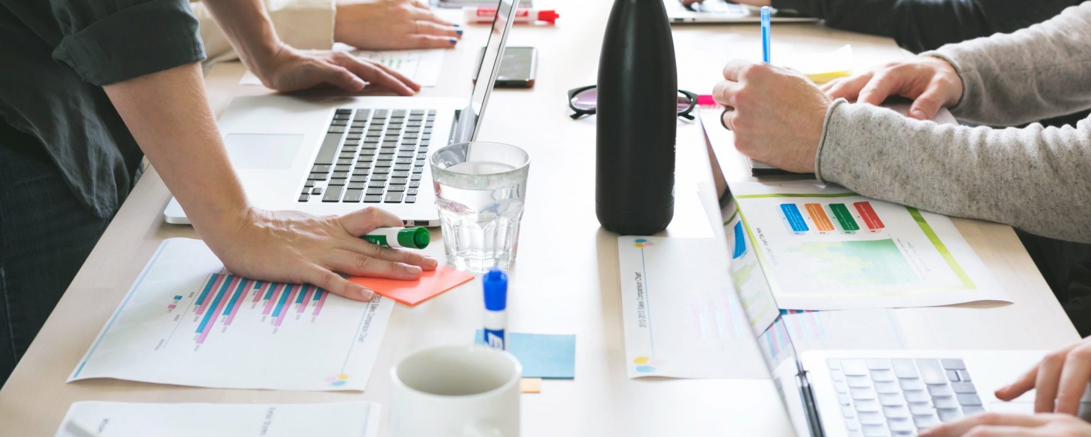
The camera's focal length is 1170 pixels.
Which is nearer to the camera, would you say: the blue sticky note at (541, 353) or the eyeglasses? blue sticky note
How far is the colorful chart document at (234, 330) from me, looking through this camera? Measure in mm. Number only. 890
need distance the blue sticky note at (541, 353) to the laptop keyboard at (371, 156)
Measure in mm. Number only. 378
